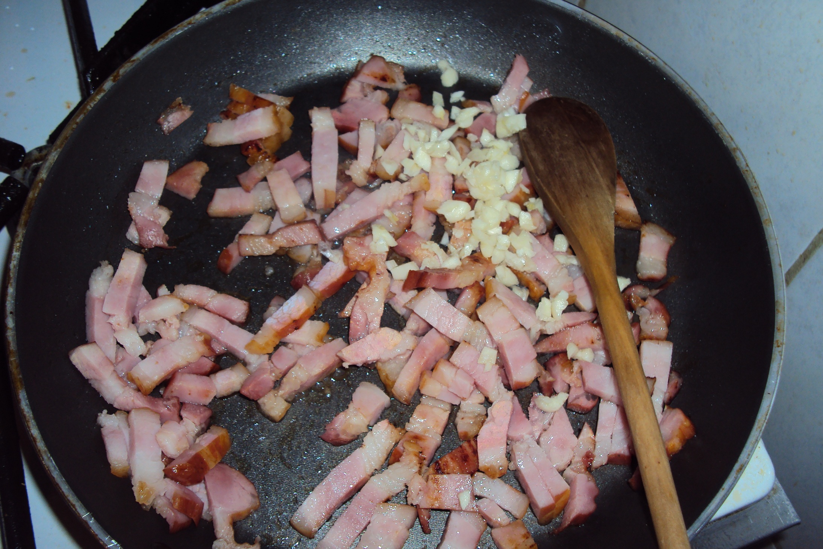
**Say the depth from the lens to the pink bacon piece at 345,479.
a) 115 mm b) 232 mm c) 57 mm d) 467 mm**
b

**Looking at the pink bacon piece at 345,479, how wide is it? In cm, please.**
1.1 cm

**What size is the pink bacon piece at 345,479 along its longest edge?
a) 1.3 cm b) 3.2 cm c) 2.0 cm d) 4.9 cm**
d

